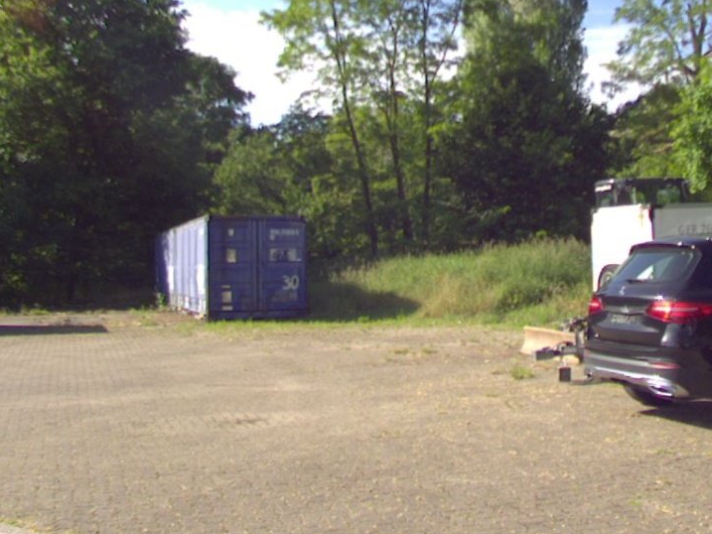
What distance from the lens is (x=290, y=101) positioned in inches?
1579

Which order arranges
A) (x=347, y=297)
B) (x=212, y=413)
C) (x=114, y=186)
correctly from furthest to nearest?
1. (x=114, y=186)
2. (x=347, y=297)
3. (x=212, y=413)

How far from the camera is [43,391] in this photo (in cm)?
1237

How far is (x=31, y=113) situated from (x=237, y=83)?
74.5ft

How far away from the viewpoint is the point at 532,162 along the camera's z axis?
38331 mm

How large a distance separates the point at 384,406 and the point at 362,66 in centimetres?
2987

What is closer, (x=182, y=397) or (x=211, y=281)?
(x=182, y=397)

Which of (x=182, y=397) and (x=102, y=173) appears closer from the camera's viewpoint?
(x=182, y=397)

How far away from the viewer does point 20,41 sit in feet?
125

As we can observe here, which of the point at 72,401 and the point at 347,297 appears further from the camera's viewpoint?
the point at 347,297

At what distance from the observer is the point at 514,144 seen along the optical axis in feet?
126

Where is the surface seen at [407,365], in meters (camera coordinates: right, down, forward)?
(0.70, 1.28, 13.18)

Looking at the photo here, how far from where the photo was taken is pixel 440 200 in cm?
3639

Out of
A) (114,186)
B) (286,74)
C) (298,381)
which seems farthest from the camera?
(286,74)

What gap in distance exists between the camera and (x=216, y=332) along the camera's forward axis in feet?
67.6

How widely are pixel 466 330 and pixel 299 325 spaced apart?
14.4 ft

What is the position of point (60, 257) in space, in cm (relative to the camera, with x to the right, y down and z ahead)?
(-1318, -44, 4511)

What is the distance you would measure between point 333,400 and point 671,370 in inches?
155

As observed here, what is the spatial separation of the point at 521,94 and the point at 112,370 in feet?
93.0

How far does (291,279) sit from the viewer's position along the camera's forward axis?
24984mm

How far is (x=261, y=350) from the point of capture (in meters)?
16.6

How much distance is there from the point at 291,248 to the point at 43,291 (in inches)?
643

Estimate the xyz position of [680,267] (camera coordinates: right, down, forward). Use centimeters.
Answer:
(310, 0, 931)
